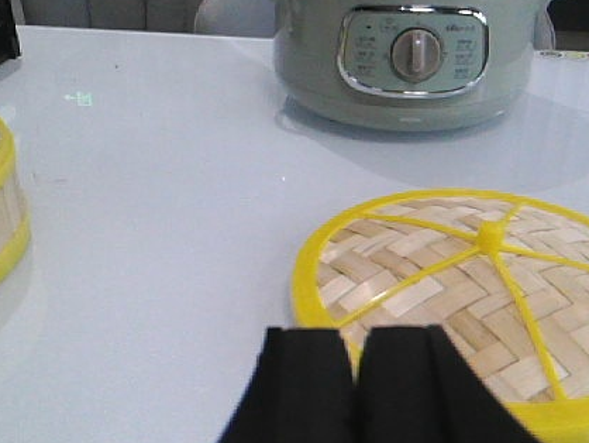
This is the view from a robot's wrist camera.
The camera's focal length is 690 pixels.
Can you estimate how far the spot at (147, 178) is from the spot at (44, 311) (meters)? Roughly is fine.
0.16
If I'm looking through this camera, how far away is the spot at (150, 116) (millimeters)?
646
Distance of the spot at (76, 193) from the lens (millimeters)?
519
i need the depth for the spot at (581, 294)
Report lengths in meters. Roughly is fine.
0.36
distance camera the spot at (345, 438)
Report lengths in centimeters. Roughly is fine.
9
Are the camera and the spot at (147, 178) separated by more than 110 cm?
No.
